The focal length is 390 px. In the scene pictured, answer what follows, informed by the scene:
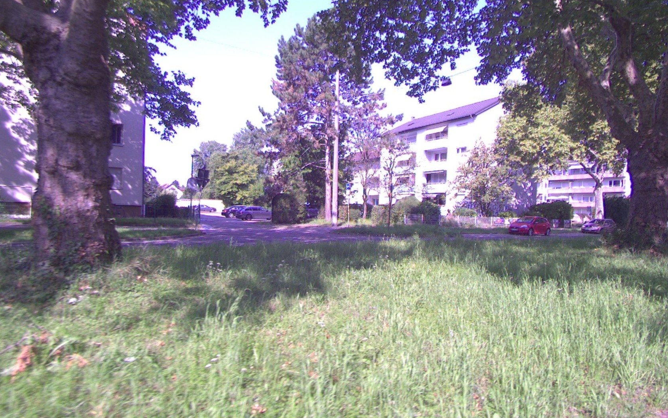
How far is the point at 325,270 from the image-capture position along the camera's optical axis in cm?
664

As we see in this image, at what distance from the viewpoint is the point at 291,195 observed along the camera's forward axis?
30.5 metres

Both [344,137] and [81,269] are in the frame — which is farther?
[344,137]

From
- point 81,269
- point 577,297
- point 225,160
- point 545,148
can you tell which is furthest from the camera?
point 225,160

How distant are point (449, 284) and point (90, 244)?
14.8 ft

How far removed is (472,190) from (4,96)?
1676 inches

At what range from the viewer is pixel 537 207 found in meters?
45.3

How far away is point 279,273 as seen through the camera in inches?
223

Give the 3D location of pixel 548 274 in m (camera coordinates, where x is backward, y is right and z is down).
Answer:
(-5.98, 3.24, 0.95)

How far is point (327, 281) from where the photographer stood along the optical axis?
5.83 meters

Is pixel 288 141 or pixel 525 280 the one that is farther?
pixel 288 141

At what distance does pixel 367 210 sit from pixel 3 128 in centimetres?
2712

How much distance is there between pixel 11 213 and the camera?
22095mm

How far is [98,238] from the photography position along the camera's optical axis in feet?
15.2

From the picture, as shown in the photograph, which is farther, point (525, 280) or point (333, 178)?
point (333, 178)

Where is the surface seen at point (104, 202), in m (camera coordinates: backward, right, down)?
(-4.83, -2.87, -0.08)

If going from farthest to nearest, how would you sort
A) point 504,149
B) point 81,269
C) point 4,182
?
point 504,149
point 4,182
point 81,269

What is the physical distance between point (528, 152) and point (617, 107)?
88.3 ft

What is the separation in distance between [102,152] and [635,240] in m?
12.9

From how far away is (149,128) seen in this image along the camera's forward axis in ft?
63.2

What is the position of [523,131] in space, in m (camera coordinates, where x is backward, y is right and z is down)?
(-38.08, 18.11, -7.09)

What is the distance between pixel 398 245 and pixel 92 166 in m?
7.25

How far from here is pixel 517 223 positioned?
30.6 metres
